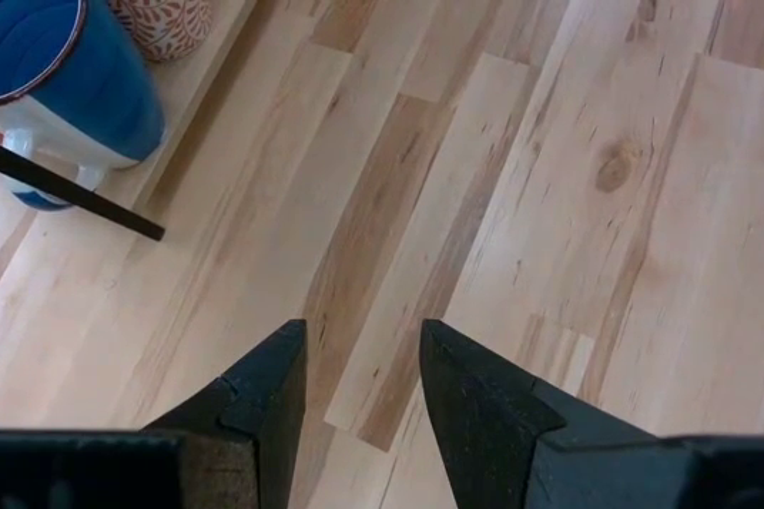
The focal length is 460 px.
How far is the blue mug located at column 32, row 62 from where the fingertips are? (Unit: m) Format: JSON Answer: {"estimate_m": 0.256}
